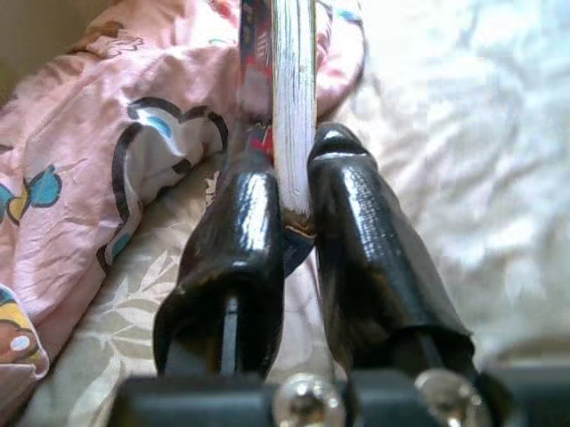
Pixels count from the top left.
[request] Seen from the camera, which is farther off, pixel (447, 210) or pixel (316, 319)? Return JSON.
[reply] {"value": "pixel (447, 210)"}
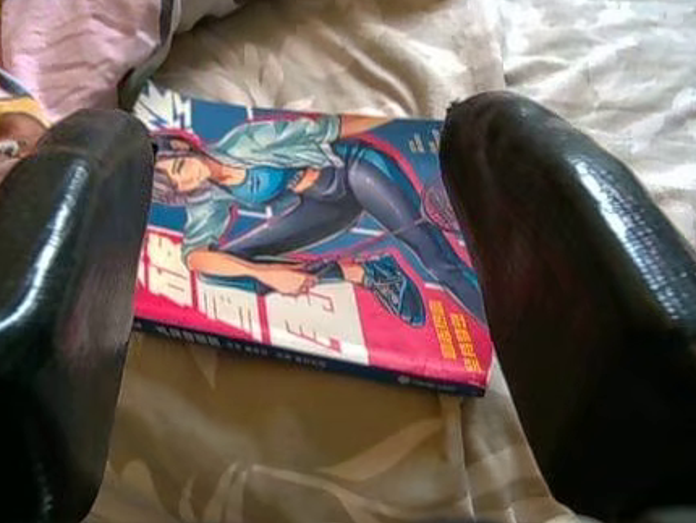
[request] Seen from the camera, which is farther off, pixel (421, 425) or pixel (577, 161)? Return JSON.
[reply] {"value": "pixel (421, 425)"}
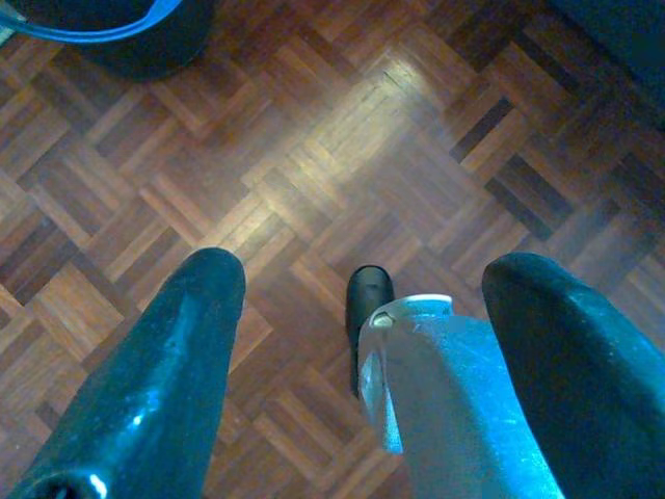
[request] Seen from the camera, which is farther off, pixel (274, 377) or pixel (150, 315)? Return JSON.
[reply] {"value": "pixel (274, 377)"}
